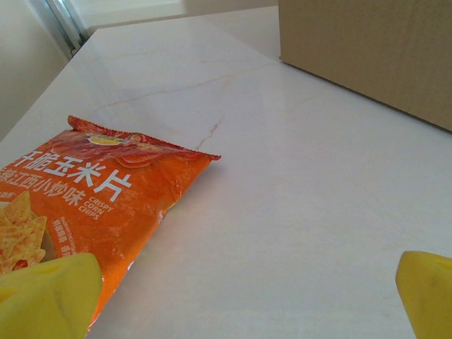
[request] Calculate the end-effector-frame translation, excluding approach, that aligns the gripper with the box at (x=398, y=40). Give it in millimetres. Roughly is fine. Count right and up as positive.
[reply] [96, 58]
[request] if the hand moves 80mm straight ahead, does it still fall short of the box at (x=398, y=40)
Write 1 for yes and 0 for no.
[reply] 1
